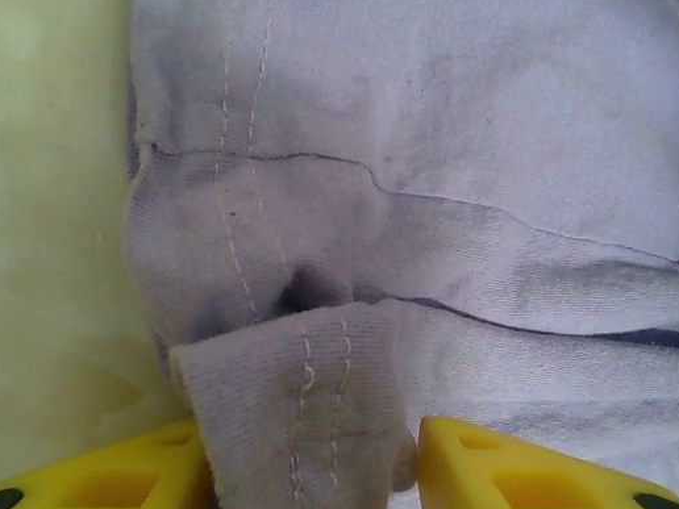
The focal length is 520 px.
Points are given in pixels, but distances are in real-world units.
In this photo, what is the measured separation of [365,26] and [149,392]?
0.269 ft

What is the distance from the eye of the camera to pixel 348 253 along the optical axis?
0.10m

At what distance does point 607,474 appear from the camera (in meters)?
0.07

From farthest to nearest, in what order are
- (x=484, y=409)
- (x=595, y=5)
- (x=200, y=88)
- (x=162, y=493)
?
1. (x=595, y=5)
2. (x=484, y=409)
3. (x=200, y=88)
4. (x=162, y=493)

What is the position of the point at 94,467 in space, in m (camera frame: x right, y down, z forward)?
(-0.034, 0.030, 0.071)

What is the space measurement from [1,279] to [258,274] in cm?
3.9

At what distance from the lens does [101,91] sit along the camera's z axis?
3.22 inches

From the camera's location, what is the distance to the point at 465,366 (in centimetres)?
11.6

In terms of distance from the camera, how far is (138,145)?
0.08m

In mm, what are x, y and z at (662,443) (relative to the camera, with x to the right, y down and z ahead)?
(98, 58, 160)

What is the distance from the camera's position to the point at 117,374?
0.09 m

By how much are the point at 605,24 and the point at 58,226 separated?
0.492 feet

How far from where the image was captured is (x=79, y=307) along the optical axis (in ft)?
0.27

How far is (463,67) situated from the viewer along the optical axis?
0.12m

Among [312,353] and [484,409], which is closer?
[312,353]

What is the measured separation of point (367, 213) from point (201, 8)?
0.05 m

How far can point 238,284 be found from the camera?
85 millimetres

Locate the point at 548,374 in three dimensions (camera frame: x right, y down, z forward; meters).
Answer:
(0.051, 0.029, 0.128)

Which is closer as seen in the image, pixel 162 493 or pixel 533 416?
pixel 162 493

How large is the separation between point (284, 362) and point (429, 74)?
0.08 m

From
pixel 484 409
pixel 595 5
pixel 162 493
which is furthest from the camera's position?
pixel 595 5

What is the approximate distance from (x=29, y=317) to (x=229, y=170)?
40 mm

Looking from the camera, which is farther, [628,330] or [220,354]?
[628,330]
